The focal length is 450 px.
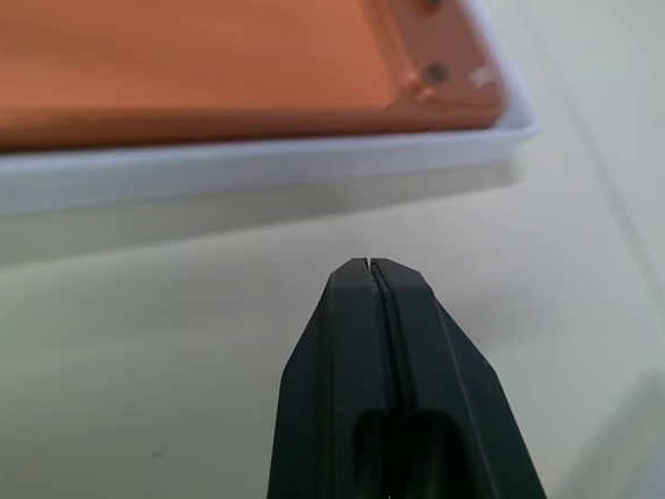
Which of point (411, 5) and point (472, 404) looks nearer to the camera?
point (472, 404)

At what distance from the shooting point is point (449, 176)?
152mm

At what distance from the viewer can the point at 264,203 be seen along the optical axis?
116mm

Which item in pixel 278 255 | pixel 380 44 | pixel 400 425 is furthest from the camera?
pixel 380 44

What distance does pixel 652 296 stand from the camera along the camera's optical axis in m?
0.187

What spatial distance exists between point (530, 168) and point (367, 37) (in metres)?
0.080

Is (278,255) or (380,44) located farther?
(380,44)

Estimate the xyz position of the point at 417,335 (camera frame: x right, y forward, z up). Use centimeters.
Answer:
(1.3, 6.8, -1.3)

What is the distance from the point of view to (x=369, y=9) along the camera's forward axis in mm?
159

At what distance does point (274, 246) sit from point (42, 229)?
0.050 metres

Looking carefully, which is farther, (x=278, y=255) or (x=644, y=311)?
(x=644, y=311)

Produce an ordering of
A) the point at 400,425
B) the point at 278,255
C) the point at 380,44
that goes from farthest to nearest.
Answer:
the point at 380,44 > the point at 278,255 > the point at 400,425

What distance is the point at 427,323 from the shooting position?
70 millimetres

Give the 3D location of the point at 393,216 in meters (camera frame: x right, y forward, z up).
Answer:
(0.018, 0.133, 0.010)

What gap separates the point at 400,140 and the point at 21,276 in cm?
10.1

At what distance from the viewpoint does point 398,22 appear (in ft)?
0.519

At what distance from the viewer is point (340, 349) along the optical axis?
0.065 m

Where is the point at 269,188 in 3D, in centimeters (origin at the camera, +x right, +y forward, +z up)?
(-1.6, 11.8, 1.6)

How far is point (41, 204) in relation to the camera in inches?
3.76

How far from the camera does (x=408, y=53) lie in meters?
0.154

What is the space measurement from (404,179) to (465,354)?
8.4 cm

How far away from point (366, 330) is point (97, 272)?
61mm
